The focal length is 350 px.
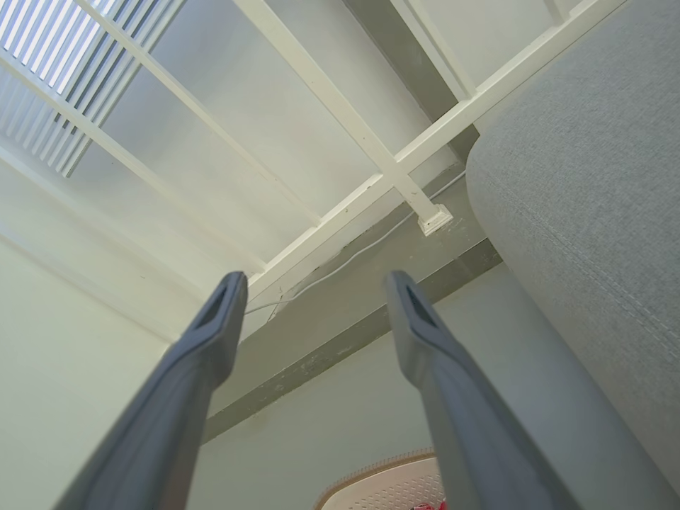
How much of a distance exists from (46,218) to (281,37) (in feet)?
2.50

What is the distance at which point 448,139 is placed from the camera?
721mm

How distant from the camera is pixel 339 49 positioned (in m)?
0.83

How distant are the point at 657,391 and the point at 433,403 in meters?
0.23

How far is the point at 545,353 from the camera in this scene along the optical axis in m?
0.56

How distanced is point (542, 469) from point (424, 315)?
4.2 cm

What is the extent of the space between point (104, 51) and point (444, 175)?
0.85m

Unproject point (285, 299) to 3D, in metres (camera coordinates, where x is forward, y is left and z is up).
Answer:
(1.107, 0.172, -0.143)

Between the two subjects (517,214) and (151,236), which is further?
(151,236)

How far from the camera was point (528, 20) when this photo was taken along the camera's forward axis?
0.80 m

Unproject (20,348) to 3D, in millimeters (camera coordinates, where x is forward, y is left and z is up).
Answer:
(780, 802, -238)

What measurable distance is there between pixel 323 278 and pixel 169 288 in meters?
0.47

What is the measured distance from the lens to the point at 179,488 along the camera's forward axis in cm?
6.1

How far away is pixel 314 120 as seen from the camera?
91.0 centimetres

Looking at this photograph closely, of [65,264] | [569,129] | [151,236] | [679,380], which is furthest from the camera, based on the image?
[151,236]

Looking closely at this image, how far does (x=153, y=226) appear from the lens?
99.1 centimetres

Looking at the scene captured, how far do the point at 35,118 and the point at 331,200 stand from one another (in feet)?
2.54

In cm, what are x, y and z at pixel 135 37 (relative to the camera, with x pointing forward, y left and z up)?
(65.9, 41.7, 44.9)

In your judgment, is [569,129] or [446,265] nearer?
[569,129]

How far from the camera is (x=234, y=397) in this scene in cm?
94.5

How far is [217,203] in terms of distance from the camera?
3.336ft

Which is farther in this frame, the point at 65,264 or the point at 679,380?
the point at 65,264

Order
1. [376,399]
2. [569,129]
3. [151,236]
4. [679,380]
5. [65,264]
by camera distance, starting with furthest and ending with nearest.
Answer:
[151,236], [65,264], [376,399], [569,129], [679,380]
